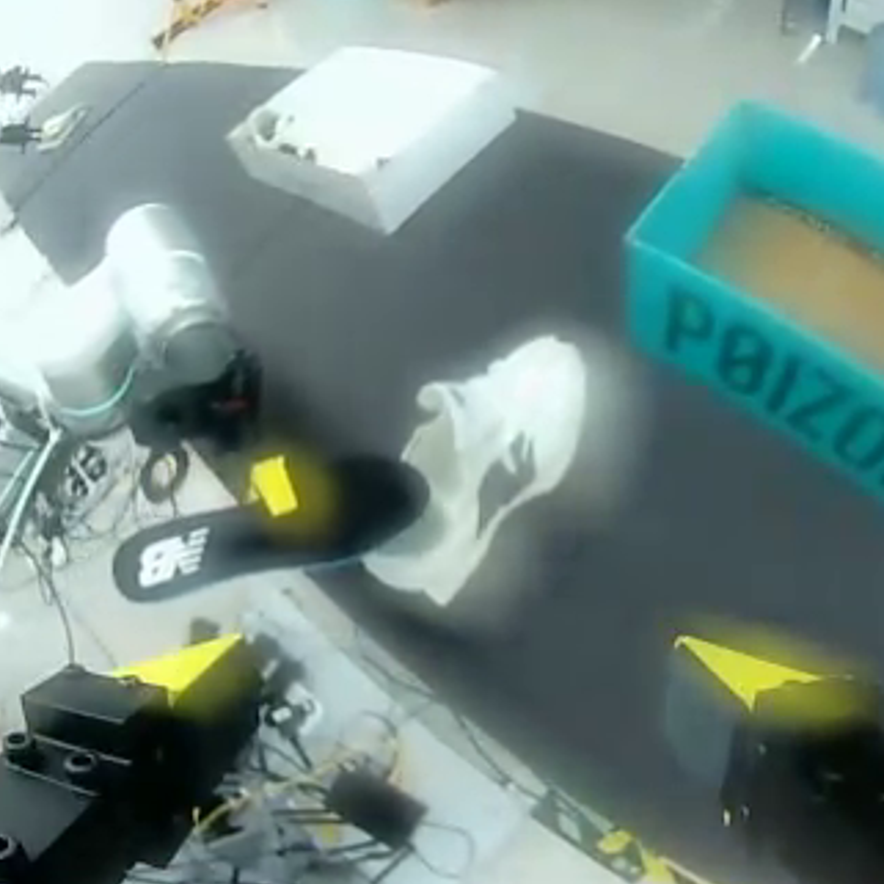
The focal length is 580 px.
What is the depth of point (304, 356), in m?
0.702
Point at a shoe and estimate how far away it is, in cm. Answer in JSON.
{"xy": [497, 444], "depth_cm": 49.0}
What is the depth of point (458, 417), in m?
0.451
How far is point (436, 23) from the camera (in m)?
2.488
